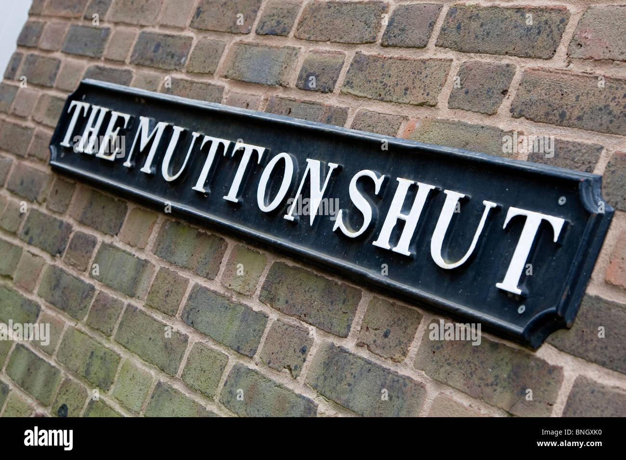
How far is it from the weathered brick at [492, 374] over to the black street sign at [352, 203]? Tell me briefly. My estimate is 316 millimeters.
